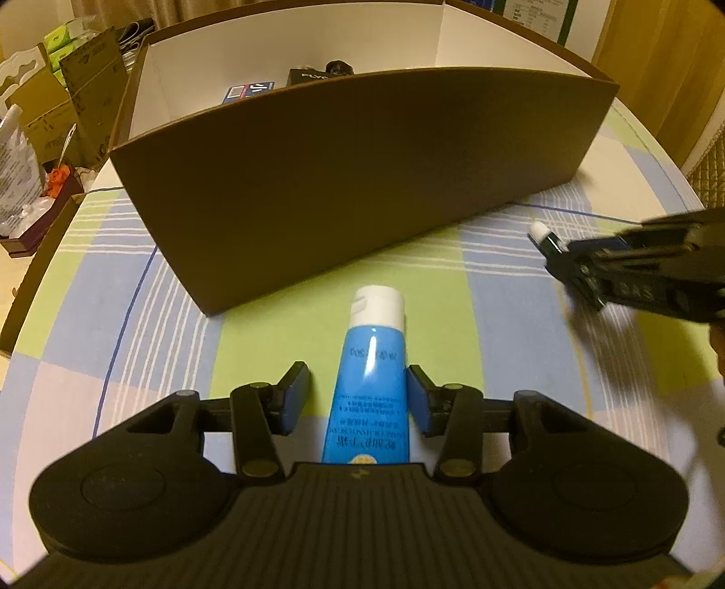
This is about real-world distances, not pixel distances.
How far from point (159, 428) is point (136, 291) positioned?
0.15m

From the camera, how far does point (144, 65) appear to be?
0.596 ft

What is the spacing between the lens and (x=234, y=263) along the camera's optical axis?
160 mm

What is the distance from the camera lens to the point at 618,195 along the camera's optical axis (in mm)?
276

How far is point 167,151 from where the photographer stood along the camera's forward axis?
9.7 centimetres

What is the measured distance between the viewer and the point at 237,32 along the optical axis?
24.2 centimetres

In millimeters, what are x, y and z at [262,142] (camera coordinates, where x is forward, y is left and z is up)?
(114, 36, 55)

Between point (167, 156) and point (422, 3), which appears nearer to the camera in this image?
point (167, 156)

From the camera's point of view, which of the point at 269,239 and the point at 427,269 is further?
the point at 427,269

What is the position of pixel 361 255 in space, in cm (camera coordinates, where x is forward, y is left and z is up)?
(21.5, -0.2, 2.2)

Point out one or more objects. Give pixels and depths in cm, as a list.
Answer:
- brown box (344, 181): 15.1 cm
- counter (149, 326): 18.0 cm
- blue tube (369, 384): 13.6 cm

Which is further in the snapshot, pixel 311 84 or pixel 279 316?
pixel 279 316

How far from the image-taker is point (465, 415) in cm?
8.3

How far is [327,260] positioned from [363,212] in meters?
0.04

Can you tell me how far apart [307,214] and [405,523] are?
138mm

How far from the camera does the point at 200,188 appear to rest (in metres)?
0.12

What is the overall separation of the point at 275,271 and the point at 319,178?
63 mm

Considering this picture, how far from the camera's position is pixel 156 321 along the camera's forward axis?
7.17 inches
